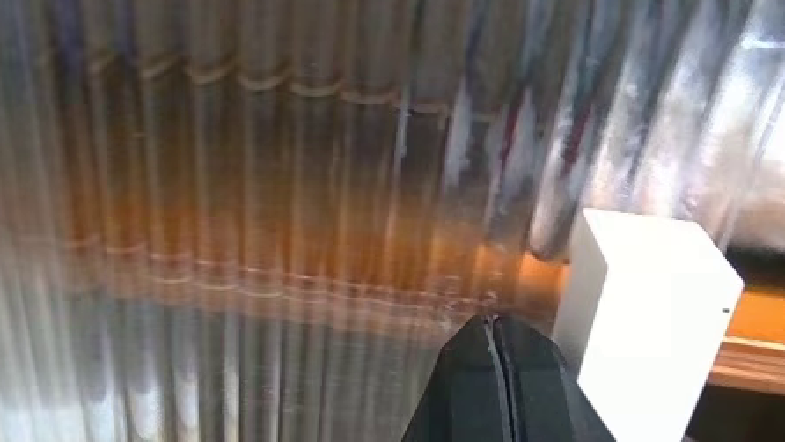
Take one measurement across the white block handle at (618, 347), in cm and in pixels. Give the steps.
Real size: about 2.4 cm
Edge pixels: (554, 322), (705, 381)
Apparent size = sqrt((705 - 554)^2 + (381 - 322)^2) = 162 px
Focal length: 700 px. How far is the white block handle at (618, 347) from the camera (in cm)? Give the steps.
Depth = focal length * real size / apparent size = 700 * 2.4 / 162 = 10.4 cm
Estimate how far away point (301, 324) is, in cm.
13.0
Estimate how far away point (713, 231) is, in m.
0.12
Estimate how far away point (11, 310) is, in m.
0.13
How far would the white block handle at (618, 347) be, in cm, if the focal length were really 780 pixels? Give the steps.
Depth = focal length * real size / apparent size = 780 * 2.4 / 162 = 11.6 cm
